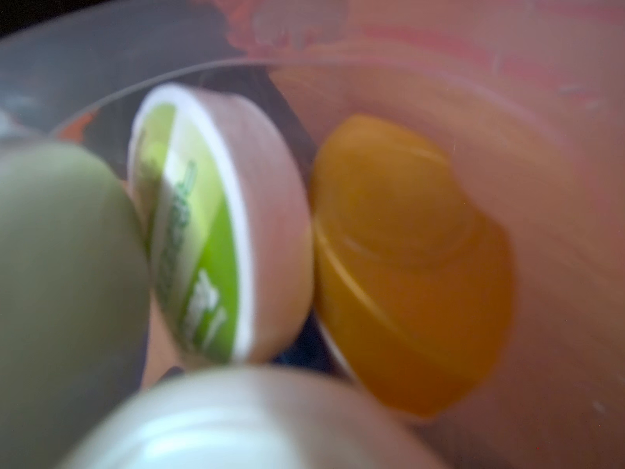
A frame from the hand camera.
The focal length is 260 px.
The range from the camera to the point at [489, 397] is 12.6 cm.
The picture puts the point at [543, 346] at a depth of 13.6 cm.
Comparing how far the point at [410, 432] and the point at [584, 276] are from the camera, the nearer is the point at [410, 432].
Between the point at [544, 364] and the point at [422, 386], the one closer to the camera is the point at [422, 386].
The point at [543, 346] lies at a distance from the point at [544, 364] of about 0.8 cm.
Between the point at [584, 276] and the point at [410, 432], the distance is 13.8 cm.
The camera is separated from the point at [514, 433] by 11.9 cm.
